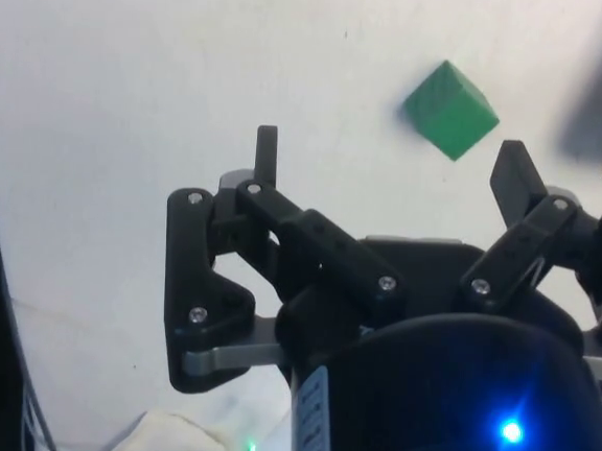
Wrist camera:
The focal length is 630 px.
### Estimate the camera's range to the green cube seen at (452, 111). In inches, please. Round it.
Roughly 20in from the viewpoint.

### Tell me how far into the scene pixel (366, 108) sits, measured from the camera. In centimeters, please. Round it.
Maybe 55cm.

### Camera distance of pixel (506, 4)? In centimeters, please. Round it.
Somewhere near 51cm.

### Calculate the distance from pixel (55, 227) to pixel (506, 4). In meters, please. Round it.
approx 0.44m

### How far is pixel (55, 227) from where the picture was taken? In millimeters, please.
Roughly 607mm from the viewpoint.

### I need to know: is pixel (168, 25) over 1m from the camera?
No

